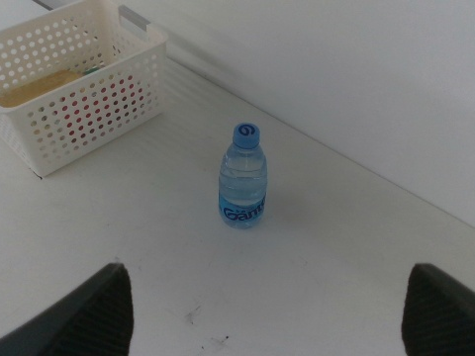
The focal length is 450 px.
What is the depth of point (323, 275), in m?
0.585
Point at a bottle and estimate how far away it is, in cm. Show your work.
Location: (242, 166)
Opposite edges: (220, 175), (266, 175)
Size in the image = 266 - 220 = 46 px
True size ≈ 5.9 cm
Depth = focal length · true size / size in the image = 450 · 5.9 / 46 = 57.7 cm
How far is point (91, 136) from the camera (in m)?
0.677
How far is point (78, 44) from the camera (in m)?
0.768
